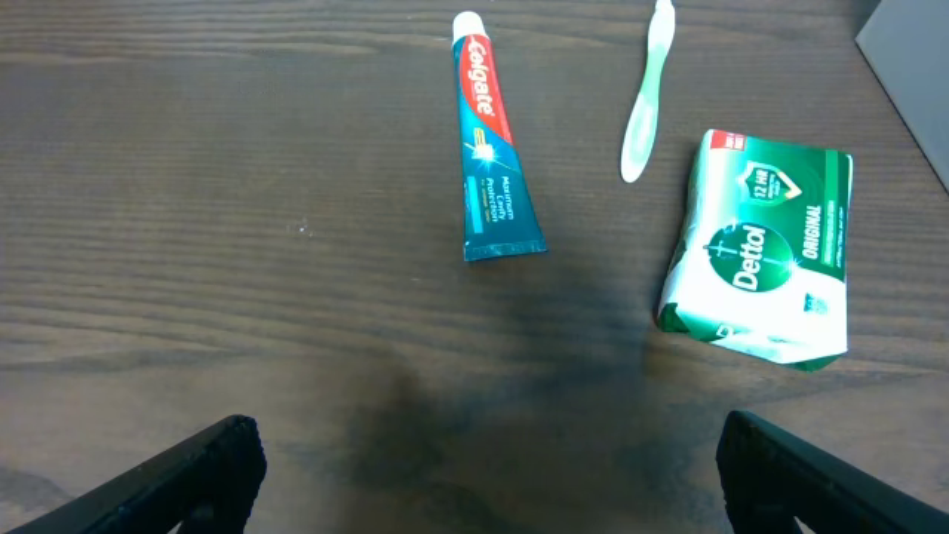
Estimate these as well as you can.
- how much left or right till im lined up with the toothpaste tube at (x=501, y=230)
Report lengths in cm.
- right by 1.1 cm
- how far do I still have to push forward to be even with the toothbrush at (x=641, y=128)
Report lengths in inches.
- around 6.4 in
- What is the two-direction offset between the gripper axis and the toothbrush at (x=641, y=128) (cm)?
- right by 7.7 cm and up by 3.2 cm
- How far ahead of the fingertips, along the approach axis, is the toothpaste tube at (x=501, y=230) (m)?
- around 0.118 m
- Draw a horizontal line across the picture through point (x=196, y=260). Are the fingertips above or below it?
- below
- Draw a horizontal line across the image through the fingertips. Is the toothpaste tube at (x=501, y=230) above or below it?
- above
